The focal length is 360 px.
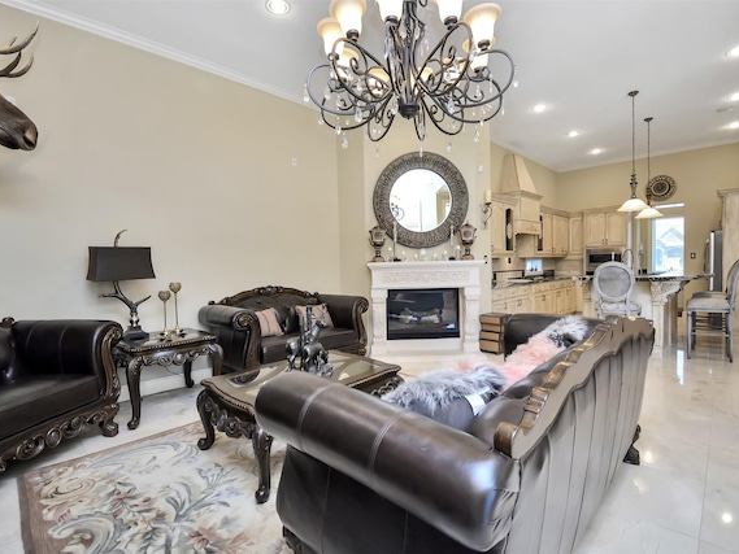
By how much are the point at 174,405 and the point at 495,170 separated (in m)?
5.90

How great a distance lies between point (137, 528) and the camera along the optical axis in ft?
5.48

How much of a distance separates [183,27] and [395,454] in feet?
12.8

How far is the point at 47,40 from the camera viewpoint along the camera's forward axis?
9.46 feet

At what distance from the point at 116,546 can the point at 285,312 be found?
2.61 m

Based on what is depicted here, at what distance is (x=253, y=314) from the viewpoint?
322 cm

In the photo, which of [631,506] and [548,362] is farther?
[631,506]

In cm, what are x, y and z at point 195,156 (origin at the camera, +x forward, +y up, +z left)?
(370, 123, 177)

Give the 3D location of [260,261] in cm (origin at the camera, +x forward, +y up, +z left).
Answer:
(424, 18, 127)

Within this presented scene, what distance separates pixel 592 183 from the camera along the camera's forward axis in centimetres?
796

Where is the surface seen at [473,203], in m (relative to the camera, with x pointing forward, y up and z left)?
(4.93, 1.00, -1.40)

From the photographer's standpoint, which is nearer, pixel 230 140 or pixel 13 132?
pixel 13 132

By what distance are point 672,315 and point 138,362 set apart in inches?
267

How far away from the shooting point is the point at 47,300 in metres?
2.87

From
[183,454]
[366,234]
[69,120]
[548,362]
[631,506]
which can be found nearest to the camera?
[548,362]

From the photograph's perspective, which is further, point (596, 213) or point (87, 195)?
point (596, 213)

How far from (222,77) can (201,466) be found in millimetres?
3745

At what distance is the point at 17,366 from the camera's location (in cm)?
247

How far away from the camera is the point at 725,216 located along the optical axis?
5.86m

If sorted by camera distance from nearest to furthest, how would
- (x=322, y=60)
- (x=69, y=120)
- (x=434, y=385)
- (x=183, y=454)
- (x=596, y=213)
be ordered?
(x=434, y=385), (x=183, y=454), (x=69, y=120), (x=322, y=60), (x=596, y=213)

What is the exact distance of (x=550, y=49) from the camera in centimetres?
359

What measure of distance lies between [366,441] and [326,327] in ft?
10.5

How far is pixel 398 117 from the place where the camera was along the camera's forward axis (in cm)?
490
